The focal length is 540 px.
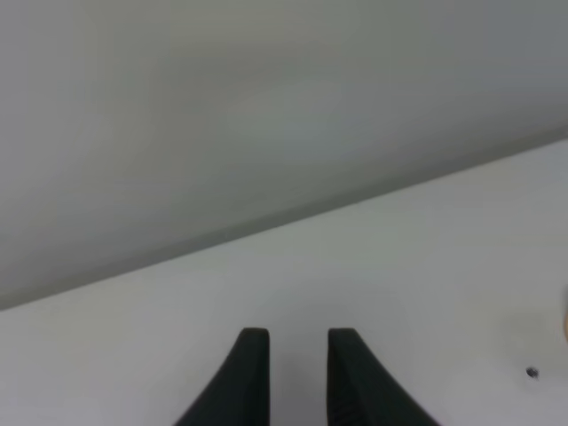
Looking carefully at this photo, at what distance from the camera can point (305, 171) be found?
0.541m

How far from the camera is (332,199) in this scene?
1.916 feet

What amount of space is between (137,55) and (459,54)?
0.906 ft

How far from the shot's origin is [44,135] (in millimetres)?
418

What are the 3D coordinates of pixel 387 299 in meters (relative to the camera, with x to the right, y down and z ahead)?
(0.082, 0.071, 0.427)

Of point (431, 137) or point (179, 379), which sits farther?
point (431, 137)

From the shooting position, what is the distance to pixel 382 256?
0.458m

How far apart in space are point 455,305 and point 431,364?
0.183 ft

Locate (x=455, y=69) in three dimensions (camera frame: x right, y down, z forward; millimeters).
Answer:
(156, -127, 494)

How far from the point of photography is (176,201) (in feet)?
1.702

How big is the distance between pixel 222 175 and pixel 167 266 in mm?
99

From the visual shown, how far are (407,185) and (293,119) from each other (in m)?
0.181

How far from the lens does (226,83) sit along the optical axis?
1.410 feet

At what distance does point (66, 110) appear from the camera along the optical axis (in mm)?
405

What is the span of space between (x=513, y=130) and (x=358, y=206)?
0.694 feet

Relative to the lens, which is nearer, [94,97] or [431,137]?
[94,97]

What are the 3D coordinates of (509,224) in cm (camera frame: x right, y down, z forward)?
(19.5, 1.4, 46.9)

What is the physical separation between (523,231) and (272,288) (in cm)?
21.9

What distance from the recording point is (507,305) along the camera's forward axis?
0.412 m

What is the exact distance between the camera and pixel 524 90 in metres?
0.544
